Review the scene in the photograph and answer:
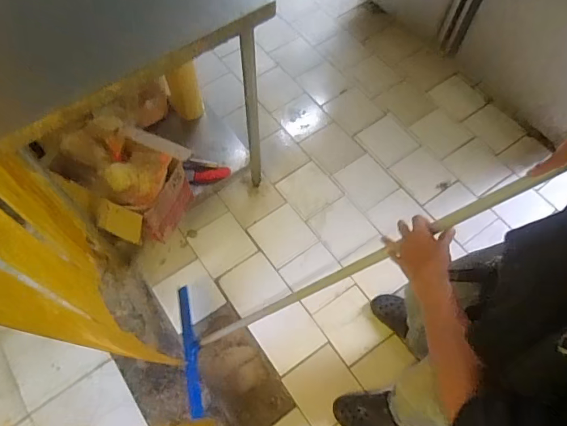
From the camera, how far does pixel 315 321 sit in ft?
4.830

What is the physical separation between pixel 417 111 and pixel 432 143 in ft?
0.586

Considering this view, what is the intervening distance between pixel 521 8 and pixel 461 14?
23.1 cm

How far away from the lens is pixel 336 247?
62.83 inches

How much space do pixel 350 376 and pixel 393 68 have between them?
1.377 m

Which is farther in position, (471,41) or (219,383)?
(471,41)

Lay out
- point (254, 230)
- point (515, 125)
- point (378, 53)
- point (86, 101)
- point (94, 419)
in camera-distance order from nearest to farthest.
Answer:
1. point (86, 101)
2. point (94, 419)
3. point (254, 230)
4. point (515, 125)
5. point (378, 53)

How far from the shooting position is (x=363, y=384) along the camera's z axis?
4.591ft

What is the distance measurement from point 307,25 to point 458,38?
73.1cm

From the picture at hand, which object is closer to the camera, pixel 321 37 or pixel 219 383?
pixel 219 383

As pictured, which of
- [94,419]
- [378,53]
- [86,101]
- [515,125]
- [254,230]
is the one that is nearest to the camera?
[86,101]

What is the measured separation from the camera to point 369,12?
81.42 inches

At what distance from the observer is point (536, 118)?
69.45 inches

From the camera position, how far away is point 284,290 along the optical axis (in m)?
1.494

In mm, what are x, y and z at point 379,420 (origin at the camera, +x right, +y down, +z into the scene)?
(287, 628, 1293)

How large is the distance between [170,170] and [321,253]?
25.94 inches

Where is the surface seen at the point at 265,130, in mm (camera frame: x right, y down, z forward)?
(-85, -369, 1865)

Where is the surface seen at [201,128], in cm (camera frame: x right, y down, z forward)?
(-32.8, -33.6, 164.4)

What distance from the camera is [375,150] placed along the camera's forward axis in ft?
5.937

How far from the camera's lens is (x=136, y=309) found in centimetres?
148.2

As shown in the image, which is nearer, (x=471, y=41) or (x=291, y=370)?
(x=291, y=370)

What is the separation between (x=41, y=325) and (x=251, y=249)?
0.917 metres

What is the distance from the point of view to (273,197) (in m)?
1.678
